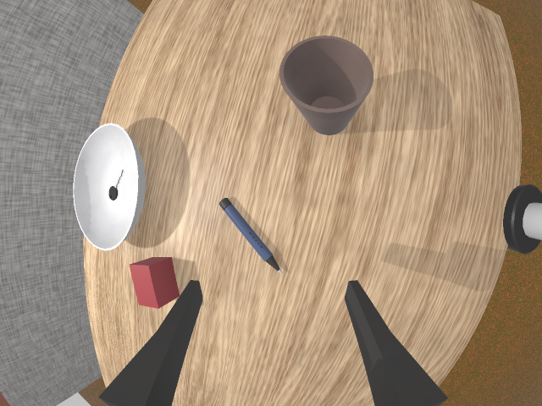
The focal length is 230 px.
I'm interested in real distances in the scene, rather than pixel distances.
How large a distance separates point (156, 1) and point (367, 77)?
1.623 ft

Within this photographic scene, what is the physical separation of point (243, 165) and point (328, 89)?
0.128 m

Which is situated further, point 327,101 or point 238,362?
point 238,362

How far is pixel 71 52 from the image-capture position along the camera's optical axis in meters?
0.291

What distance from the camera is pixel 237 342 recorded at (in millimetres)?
269

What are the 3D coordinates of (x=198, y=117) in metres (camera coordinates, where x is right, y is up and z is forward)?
(-0.095, 0.112, 0.274)

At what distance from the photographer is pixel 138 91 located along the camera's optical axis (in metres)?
0.305

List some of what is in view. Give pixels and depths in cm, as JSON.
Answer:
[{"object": "cup", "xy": [327, 81], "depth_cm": 20.2}, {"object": "marker", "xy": [249, 233], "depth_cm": 24.7}, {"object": "bowl", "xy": [97, 182], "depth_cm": 31.3}, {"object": "block", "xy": [154, 282], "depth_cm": 24.7}, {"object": "key", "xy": [113, 189], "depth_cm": 31.0}]

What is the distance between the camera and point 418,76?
204 millimetres

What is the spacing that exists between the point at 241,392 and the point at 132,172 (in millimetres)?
385

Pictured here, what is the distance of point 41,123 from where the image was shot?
289mm

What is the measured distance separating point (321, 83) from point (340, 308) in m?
0.247

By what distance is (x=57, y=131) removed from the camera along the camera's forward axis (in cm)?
33.8

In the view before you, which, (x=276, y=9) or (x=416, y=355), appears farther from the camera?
(x=276, y=9)

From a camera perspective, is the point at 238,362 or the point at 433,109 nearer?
the point at 433,109

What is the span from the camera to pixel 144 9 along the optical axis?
130.3 centimetres

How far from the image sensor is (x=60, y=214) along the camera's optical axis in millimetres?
395

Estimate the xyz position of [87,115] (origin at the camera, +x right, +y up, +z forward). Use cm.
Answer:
(-45.8, 21.9, 40.8)
